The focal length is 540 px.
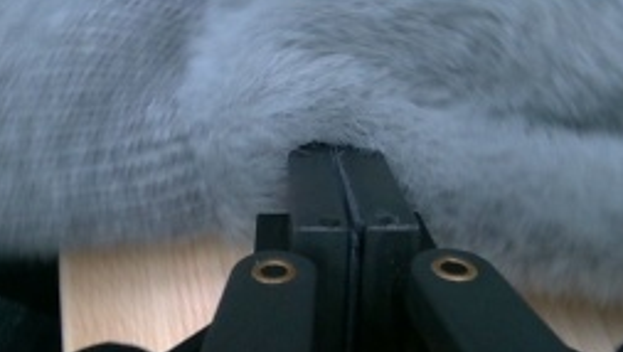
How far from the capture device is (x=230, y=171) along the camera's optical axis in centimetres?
10.6

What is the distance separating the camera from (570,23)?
0.101 m

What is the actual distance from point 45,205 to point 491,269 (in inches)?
3.56

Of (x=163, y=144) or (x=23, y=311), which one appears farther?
(x=23, y=311)

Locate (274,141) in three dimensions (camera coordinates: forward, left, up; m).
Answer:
(0.104, 0.007, 0.007)

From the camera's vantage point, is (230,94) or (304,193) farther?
(230,94)

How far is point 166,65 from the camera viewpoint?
0.391ft

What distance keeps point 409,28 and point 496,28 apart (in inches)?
0.63

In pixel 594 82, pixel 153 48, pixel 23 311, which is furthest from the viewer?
pixel 23 311

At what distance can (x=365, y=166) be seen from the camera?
9.4cm

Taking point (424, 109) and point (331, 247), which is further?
point (424, 109)

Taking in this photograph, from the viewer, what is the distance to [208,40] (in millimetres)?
120

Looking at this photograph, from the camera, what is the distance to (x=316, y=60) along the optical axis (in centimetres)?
10.6

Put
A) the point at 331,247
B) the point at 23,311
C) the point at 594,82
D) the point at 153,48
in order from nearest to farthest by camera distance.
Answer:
the point at 331,247, the point at 594,82, the point at 153,48, the point at 23,311

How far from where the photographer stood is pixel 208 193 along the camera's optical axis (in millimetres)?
110

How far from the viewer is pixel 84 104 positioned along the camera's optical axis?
0.114 meters

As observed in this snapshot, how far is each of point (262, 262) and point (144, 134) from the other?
0.178ft

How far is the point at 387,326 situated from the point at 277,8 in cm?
7.1

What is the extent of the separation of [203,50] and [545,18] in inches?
2.79

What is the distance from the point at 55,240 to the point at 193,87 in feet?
0.148

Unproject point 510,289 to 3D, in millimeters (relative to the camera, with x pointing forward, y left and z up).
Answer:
(66, -24, -13)

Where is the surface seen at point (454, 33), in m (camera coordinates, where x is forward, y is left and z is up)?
(0.104, -0.028, 0.028)

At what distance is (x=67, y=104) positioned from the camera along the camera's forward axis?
4.47 inches
